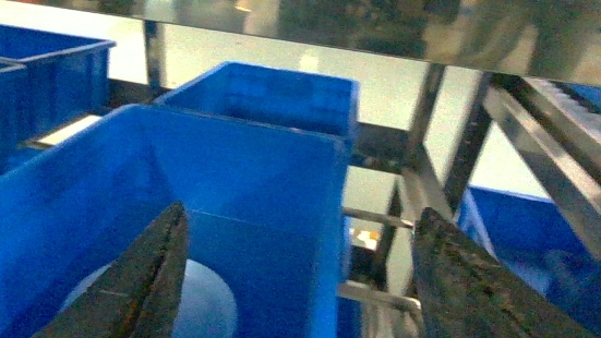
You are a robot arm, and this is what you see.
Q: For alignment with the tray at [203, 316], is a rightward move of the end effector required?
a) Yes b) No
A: b)
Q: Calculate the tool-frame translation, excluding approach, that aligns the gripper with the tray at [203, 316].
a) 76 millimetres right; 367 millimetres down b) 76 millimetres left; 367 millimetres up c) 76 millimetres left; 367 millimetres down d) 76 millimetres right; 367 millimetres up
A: c)
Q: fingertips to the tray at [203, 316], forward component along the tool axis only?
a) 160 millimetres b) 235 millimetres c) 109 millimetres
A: b)
